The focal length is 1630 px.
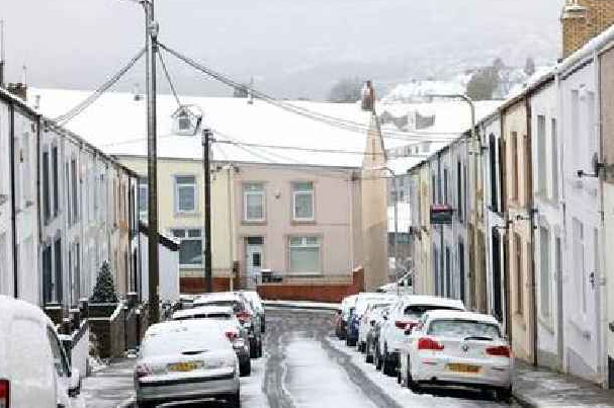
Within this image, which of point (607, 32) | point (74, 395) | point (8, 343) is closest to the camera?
point (8, 343)

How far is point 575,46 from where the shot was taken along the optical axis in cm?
3673

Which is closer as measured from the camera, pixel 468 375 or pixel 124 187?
pixel 468 375

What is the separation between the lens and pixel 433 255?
6322 cm

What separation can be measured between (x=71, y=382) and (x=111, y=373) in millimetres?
21594

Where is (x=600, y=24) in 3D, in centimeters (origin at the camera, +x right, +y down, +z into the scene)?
(666, -407, 3711)

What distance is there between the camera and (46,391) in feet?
44.4

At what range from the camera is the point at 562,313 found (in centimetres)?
3335

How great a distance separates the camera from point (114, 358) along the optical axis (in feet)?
138

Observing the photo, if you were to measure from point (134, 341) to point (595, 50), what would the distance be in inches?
945

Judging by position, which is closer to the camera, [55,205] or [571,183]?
[571,183]

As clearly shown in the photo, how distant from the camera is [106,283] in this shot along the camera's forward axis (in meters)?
43.9

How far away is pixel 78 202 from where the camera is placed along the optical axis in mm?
48863

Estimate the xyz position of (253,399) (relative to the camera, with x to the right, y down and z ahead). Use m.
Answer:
(-0.92, 3.37, 28.14)

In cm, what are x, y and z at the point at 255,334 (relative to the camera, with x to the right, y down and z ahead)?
(-143, 361, 4518)

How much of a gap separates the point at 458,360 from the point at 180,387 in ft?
16.7

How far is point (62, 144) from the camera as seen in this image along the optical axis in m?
45.0

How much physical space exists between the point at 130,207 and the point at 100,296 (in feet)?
81.3

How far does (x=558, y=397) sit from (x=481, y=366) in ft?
4.68

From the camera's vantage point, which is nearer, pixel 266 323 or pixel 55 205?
pixel 55 205

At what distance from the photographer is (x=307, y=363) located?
136 feet

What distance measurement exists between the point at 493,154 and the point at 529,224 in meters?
6.81

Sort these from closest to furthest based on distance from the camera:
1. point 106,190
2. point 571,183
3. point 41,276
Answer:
point 571,183
point 41,276
point 106,190
